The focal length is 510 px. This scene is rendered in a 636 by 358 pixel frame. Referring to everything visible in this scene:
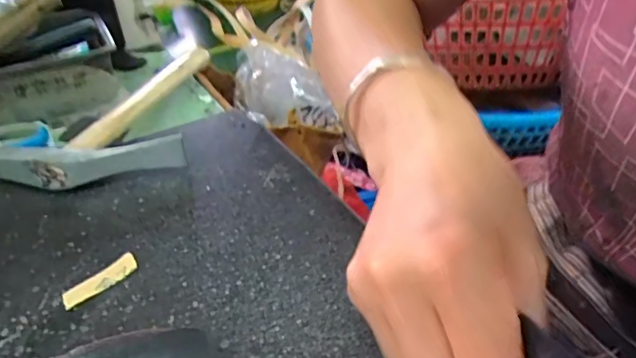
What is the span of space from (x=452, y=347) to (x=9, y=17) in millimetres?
423

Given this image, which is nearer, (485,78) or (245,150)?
(245,150)

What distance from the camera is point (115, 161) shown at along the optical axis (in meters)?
0.326

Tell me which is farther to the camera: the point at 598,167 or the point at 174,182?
the point at 174,182

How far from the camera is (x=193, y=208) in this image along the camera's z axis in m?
0.310

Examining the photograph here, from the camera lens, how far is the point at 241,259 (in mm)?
276

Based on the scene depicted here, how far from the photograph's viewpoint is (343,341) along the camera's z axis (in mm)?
234

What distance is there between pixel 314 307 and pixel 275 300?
20mm

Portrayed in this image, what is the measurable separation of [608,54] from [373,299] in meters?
0.156

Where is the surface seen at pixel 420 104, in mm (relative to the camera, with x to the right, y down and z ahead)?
(44, -32, 219)

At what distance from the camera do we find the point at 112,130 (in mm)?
372

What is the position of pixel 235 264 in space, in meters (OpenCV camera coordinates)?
(-0.044, 0.045, 0.274)

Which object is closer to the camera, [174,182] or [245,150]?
[174,182]

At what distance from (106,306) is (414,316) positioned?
0.165 metres

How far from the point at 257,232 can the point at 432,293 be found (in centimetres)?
15.5

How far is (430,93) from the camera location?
219mm

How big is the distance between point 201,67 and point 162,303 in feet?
1.065

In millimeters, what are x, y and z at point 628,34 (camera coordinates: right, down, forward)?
(130, -61, 216)

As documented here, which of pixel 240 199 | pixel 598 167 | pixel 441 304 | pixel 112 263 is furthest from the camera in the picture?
pixel 240 199

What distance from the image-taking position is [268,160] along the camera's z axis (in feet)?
1.159

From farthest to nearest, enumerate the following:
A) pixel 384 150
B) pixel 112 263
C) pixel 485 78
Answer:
pixel 485 78 > pixel 112 263 > pixel 384 150

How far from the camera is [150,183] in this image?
1.084ft

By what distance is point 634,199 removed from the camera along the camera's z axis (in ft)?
0.771
